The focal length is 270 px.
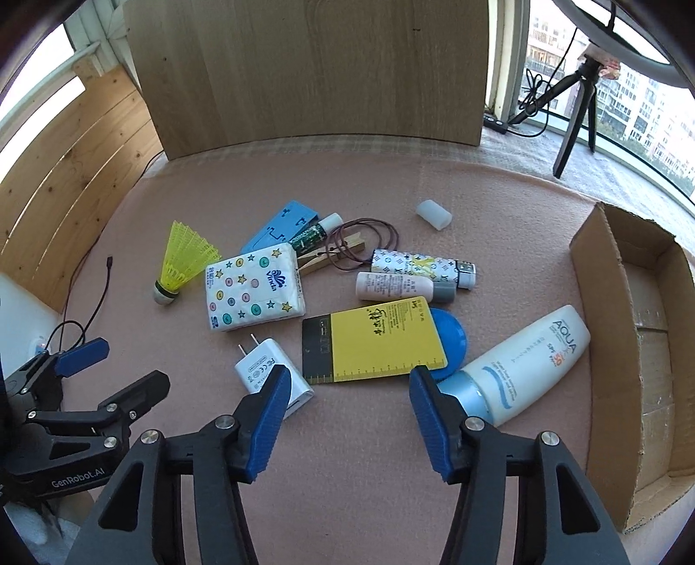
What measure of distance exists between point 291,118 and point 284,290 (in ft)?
0.923

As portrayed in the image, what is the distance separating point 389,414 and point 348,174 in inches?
9.50

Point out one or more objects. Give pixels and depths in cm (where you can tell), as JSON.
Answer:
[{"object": "cardboard box", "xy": [652, 348]}, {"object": "tube", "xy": [521, 365], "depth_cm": 13.8}, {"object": "windows", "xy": [630, 100]}, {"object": "yellow card", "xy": [374, 343], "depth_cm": 17.6}]

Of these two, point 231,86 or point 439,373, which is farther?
point 231,86

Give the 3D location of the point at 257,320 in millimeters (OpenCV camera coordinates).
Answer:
(-66, 14, 187)

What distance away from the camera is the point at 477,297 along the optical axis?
0.191m

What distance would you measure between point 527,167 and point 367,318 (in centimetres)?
28.9

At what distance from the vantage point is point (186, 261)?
216mm

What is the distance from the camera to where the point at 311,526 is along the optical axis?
0.136 meters

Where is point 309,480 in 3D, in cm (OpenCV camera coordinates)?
(-2.7, 12.1, 15.2)

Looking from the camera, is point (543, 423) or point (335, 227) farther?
point (335, 227)

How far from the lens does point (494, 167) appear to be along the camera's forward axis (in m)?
0.248

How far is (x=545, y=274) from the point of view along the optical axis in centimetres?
18.9

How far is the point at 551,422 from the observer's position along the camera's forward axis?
0.140m

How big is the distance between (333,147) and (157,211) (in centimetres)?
27.9

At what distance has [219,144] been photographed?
1.174ft

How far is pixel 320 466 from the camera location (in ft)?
0.510

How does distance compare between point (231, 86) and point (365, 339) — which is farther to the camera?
point (231, 86)
